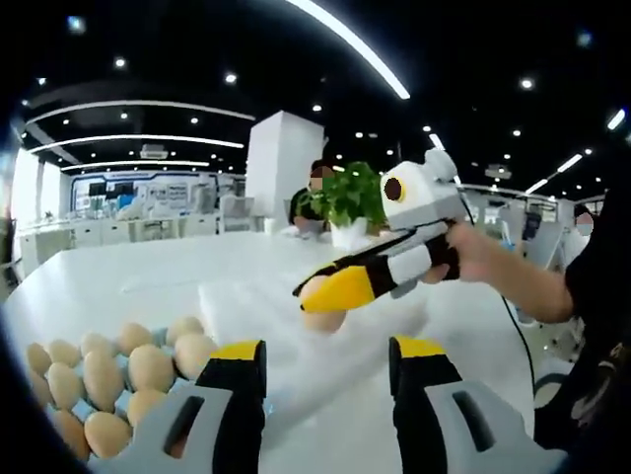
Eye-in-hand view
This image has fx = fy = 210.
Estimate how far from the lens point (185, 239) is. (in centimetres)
80.2 cm
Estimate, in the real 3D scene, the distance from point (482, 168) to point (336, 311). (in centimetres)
683.2 cm
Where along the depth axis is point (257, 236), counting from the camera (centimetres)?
99.7 cm
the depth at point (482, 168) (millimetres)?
4556 mm
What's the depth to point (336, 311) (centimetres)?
14.6 cm
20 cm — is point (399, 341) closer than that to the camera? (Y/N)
Y
